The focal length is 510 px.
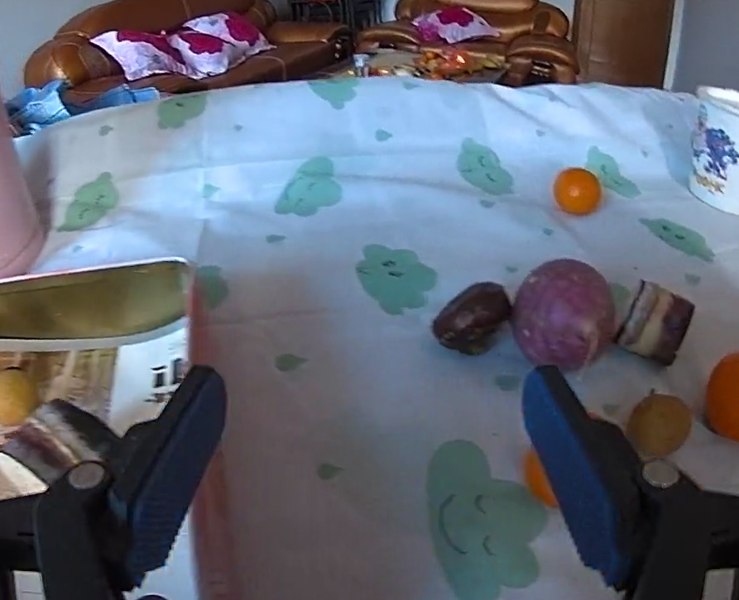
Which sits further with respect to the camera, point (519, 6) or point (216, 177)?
point (519, 6)

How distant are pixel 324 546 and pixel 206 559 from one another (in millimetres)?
52

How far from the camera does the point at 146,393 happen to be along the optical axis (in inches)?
8.30

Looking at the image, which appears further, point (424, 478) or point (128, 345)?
point (128, 345)

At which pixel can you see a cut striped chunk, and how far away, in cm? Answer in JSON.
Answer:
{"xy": [56, 442], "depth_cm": 14.5}

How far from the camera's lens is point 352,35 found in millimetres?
3378

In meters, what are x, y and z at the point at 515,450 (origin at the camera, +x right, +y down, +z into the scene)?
(0.058, 0.062, 0.193)

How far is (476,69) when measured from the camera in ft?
7.031

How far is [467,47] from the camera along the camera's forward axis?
2.880 meters

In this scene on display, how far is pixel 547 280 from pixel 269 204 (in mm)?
222

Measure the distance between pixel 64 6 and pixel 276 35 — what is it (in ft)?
4.969

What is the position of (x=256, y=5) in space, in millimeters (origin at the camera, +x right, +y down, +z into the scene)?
(-845, -2153, 3209)

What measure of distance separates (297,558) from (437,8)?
3.987 meters

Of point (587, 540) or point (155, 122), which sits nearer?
point (587, 540)

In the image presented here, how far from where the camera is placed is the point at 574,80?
2.947 m

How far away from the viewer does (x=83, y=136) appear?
36.3 centimetres

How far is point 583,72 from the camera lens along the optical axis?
3727mm

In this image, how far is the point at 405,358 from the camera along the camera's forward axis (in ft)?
0.777

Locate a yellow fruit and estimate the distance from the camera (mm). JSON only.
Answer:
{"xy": [8, 397], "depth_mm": 178}
